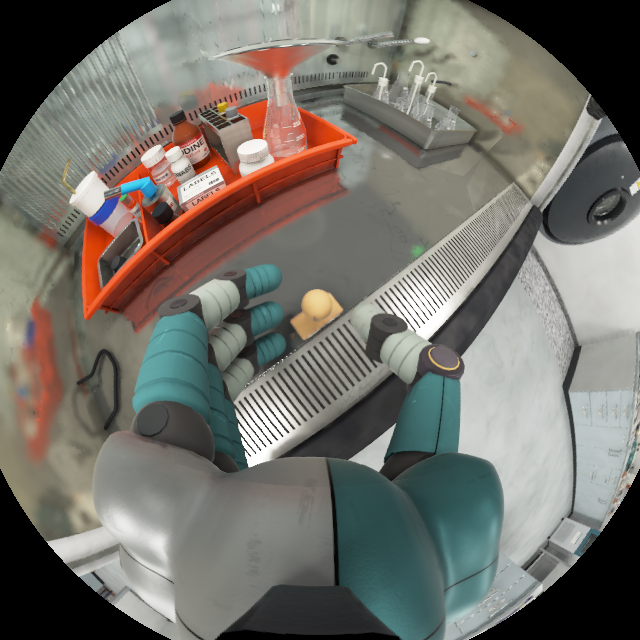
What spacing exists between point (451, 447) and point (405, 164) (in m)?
0.497

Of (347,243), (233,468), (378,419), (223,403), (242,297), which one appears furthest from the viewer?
(347,243)

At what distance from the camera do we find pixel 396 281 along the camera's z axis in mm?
290

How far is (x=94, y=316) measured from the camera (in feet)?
0.863

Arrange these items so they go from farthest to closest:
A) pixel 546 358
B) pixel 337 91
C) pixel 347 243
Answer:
1. pixel 546 358
2. pixel 337 91
3. pixel 347 243

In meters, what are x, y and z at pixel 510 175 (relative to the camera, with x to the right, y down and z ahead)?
(0.631, -0.478, 0.378)

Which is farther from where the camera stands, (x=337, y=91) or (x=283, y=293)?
(x=337, y=91)

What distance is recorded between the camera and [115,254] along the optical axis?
0.874 ft

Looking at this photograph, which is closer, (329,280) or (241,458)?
(241,458)

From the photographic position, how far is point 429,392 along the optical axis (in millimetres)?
100

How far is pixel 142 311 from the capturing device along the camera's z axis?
0.883ft

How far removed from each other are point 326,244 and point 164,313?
0.247 metres

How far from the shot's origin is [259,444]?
0.240 m

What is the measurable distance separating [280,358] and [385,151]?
1.567 feet

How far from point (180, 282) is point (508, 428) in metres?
1.868

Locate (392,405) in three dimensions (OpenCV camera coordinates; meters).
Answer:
(0.088, 0.104, 0.234)

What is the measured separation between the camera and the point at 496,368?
1020 mm

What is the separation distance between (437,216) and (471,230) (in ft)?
0.276

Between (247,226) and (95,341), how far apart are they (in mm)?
390

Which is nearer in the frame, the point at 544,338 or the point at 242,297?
the point at 242,297

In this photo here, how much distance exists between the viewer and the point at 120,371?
0.246 metres

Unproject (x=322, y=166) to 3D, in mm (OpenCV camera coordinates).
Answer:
(4, -273, 310)

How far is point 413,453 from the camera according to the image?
0.073 meters
